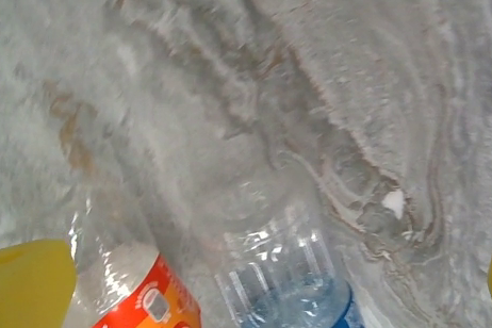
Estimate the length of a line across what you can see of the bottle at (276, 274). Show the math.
Physical size ~ 7.4 cm
Opposite edges: (222, 294), (332, 255)
Size in the image = sqrt((332 - 222)**2 + (294 - 255)**2) = 117 px
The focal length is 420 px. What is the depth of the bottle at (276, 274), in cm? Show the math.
Depth = focal length * physical size / size in the image = 420 * 7.4 / 117 = 26.6 cm
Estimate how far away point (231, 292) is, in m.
0.240
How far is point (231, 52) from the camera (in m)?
0.239
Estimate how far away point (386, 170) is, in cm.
28.9
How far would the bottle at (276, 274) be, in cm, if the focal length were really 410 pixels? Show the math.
Depth = focal length * physical size / size in the image = 410 * 7.4 / 117 = 25.9 cm
